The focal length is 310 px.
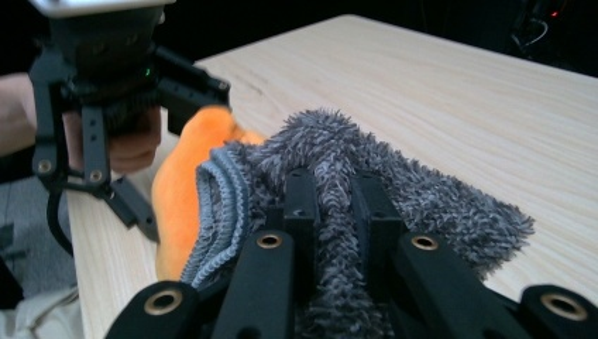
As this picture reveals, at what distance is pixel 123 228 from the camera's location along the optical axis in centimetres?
27.5

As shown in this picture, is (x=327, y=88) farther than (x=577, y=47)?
No

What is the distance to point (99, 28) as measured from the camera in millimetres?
153

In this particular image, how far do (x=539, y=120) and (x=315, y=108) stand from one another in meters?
0.253

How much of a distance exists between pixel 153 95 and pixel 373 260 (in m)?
0.179

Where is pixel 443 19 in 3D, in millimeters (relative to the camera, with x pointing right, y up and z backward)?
(689, 714, -1448)

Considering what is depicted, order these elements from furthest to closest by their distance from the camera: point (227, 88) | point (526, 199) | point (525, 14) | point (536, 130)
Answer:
point (525, 14) → point (536, 130) → point (526, 199) → point (227, 88)

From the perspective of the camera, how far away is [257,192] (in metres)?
0.096

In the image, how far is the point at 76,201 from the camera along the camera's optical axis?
30.9 cm

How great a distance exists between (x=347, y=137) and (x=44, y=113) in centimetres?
16.1

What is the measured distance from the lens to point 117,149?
21.7cm

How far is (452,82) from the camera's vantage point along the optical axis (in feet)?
1.374

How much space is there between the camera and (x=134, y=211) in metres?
0.157

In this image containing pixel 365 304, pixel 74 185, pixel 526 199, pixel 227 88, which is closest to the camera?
pixel 365 304

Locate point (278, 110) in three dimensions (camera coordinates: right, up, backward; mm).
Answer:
(-27, 77, -406)

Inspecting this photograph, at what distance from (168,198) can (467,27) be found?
5.599 ft

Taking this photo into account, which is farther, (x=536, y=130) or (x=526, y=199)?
(x=536, y=130)

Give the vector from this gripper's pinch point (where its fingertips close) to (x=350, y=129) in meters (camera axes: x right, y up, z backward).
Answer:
(0.011, 0.022, -0.005)

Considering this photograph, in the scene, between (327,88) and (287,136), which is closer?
(287,136)

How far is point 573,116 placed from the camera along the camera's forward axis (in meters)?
0.335

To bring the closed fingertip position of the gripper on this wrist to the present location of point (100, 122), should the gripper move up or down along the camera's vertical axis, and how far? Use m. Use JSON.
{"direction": "up", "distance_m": 0.033}

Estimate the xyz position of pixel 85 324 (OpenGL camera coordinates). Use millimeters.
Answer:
(-148, -107, -211)

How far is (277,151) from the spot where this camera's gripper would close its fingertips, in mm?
21

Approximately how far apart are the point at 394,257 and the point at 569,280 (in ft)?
0.695

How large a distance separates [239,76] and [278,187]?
17.47 inches

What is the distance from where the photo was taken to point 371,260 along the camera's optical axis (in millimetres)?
75

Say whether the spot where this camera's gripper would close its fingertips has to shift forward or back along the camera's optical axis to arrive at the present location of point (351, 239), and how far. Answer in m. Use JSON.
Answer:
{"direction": "back", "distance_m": 0.029}
